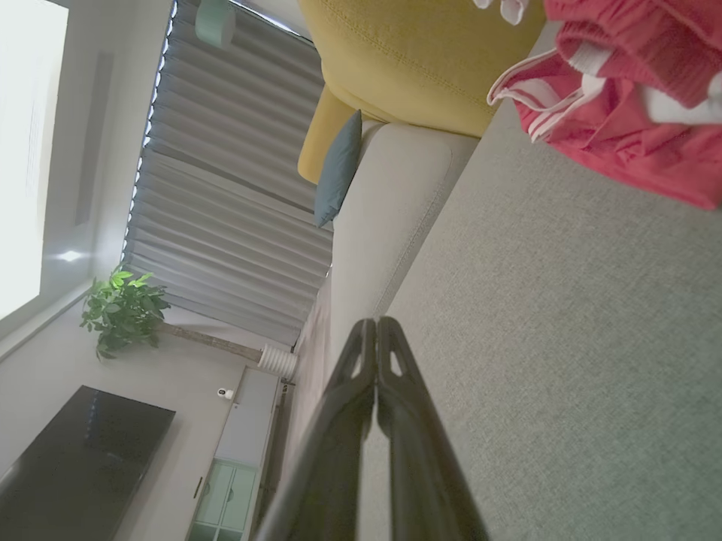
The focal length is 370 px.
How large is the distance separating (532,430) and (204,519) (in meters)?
2.55

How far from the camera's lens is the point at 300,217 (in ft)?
12.91

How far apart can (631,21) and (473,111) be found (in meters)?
0.47

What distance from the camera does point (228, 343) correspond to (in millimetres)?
3681

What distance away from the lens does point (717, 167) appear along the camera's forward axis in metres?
0.14

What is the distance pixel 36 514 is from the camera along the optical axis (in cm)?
194.8

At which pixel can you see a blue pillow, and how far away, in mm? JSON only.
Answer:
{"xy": [338, 170], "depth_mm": 1739}

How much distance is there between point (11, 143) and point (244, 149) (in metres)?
1.70

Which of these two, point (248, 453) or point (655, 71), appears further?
point (248, 453)

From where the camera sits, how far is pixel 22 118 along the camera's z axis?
253.6 centimetres

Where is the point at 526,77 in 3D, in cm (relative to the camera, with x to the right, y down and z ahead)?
(10.7, -12.5, 24.4)

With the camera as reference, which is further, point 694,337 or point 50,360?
point 50,360

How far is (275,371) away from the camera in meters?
3.52

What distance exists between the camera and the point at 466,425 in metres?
0.23

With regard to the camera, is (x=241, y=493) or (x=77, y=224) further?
(x=77, y=224)

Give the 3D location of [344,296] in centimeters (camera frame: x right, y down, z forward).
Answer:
(-3.7, 6.0, 84.2)

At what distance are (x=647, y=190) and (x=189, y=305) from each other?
181.94 inches

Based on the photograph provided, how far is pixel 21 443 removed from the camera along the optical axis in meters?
2.33
